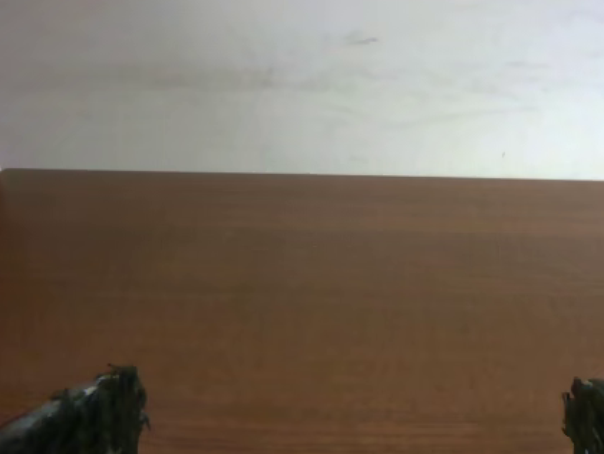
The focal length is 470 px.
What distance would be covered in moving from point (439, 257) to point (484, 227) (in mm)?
82

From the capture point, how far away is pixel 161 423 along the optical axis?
305mm

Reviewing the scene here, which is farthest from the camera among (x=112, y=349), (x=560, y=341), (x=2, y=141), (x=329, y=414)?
(x=2, y=141)

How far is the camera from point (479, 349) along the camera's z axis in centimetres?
33.0

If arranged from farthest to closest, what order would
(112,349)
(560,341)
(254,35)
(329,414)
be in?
(254,35), (112,349), (560,341), (329,414)

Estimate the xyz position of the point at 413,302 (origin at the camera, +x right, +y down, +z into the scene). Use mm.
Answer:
(95, 64, 385)

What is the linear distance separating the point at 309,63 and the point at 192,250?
0.865ft

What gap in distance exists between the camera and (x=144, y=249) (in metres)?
0.499

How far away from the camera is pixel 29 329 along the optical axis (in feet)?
1.312

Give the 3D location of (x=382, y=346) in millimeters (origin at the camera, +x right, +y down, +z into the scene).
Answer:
(61, 90, 343)

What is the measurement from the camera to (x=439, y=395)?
0.299 m

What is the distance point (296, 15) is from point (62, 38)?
0.971ft

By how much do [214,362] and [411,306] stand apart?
0.526 feet

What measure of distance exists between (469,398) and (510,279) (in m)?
0.149

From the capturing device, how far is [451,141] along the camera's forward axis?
0.580 m

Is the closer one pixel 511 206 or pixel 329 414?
pixel 329 414

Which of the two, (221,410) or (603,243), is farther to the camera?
(603,243)

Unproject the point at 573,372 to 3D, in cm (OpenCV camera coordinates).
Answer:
(18.9, 10.2, 30.1)

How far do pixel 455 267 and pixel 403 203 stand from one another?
0.140 metres

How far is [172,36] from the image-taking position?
589 mm

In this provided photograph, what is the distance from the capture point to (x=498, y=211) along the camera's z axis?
1.677ft

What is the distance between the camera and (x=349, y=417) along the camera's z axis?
29.2 cm
